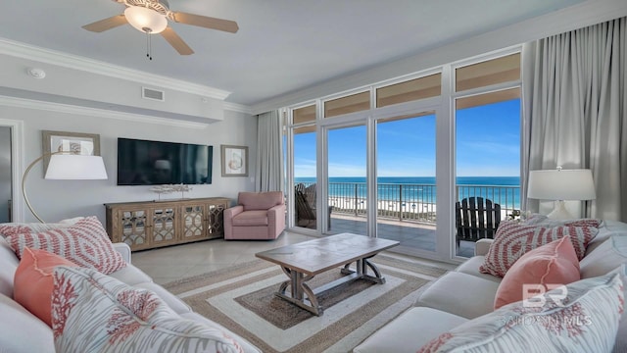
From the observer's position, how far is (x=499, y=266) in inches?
74.0

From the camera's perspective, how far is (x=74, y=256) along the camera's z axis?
1823 mm

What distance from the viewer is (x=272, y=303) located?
8.27 feet

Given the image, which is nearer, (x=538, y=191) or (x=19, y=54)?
(x=538, y=191)

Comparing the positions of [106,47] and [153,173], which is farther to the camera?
[153,173]

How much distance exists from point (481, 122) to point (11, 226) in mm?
4622

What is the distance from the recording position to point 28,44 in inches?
130

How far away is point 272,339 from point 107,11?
3.17 m

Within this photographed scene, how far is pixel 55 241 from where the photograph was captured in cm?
181

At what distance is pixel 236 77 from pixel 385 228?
11.8 ft

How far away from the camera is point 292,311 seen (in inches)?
93.9

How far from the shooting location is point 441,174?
3.72 meters

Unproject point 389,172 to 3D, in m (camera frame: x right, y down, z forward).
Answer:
(1.19, -0.07, 4.48)

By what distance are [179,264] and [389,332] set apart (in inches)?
128

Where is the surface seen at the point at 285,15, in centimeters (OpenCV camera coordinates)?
(-27, -153, 272)

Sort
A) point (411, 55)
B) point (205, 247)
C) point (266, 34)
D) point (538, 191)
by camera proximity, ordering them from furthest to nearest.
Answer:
point (205, 247)
point (411, 55)
point (266, 34)
point (538, 191)

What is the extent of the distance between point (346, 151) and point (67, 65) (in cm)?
405

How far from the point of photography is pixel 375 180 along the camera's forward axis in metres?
4.43

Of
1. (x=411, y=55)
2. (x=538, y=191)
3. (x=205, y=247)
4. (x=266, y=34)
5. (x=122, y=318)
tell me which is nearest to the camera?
(x=122, y=318)

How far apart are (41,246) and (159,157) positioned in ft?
10.9

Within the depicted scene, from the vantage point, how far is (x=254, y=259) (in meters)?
3.84

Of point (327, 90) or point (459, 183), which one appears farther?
point (327, 90)

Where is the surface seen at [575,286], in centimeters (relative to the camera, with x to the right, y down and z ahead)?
(67, 28, 73)
